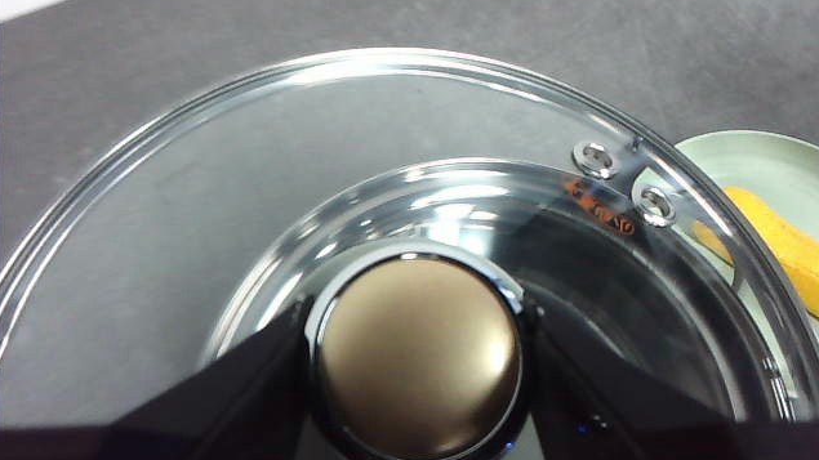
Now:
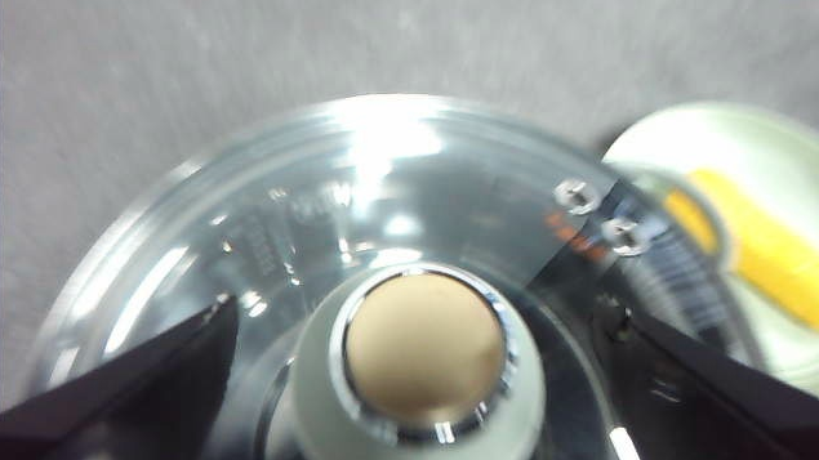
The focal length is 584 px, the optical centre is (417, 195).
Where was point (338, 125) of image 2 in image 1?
[412, 172]
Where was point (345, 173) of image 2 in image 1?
[418, 210]
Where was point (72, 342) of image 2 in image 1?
hidden
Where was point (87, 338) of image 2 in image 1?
hidden
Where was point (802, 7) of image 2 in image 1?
out of view
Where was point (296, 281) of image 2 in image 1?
hidden
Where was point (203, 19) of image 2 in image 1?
hidden
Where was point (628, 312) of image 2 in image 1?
on the gripper
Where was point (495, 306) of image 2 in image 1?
moved
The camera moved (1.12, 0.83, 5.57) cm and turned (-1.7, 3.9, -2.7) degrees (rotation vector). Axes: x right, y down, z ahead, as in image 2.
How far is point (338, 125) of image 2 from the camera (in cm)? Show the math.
In image 1: (412, 172)
Lens distortion: small
Corrected for the turn = (412, 172) rotated by (1.7, -3.9, 2.7) degrees = (374, 153)
Shift in x = 374 − 338 = 36 px
Pixels from centre = 374 − 417 = -43 px
Depth = (focal length × move right − pixels from centre × move ahead) / shift = (584 × 1.12 − (-43) × 5.57) / 36 = (654.08 − (-239.51)) / 36 = 893.59 / 36 = 24.8 cm
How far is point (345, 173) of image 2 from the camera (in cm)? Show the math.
In image 1: (418, 210)
Lens distortion: small
Corrected for the turn = (418, 210) rotated by (1.7, -3.9, 2.7) degrees = (378, 192)
Shift in x = 378 − 345 = 33 px
Pixels from centre = 378 − 417 = -39 px
Depth = (focal length × move right − pixels from centre × move ahead) / shift = (584 × 1.12 − (-39) × 5.57) / 33 = (654.08 − (-217.23)) / 33 = 871.31 / 33 = 26.4 cm
